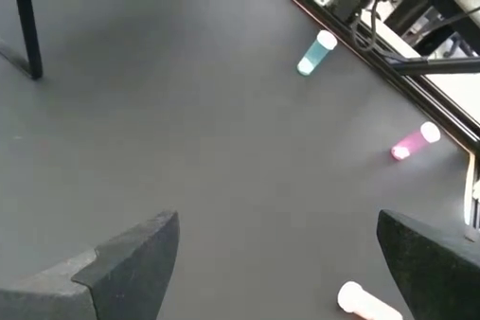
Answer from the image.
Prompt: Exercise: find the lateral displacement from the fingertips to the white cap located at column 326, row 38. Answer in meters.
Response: 0.095 meters to the right, roughly.

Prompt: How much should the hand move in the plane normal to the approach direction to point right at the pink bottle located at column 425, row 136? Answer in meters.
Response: Move 0.230 meters to the right and 0.039 meters down.

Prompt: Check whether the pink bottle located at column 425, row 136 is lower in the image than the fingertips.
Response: No.

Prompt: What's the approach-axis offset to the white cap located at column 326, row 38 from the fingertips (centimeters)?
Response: Estimated 35.7 centimeters.

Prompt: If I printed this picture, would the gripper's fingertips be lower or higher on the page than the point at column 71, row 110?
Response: In the picture, the gripper's fingertips appear lower than the point at column 71, row 110.

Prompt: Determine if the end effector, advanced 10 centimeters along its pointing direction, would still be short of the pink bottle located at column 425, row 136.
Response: yes

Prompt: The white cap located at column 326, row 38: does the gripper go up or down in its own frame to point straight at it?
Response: For pointing at the white cap located at column 326, row 38, the required vertical shift in gripper coordinates is up.

